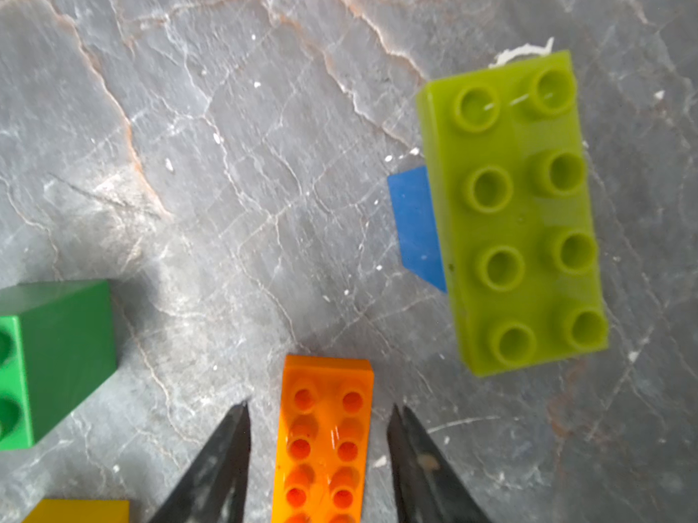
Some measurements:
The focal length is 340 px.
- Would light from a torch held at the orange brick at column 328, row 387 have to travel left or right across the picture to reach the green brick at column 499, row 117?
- right
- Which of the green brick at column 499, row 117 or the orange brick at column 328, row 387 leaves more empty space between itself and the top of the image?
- the orange brick
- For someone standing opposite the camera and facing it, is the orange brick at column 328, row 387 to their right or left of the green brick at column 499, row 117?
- right
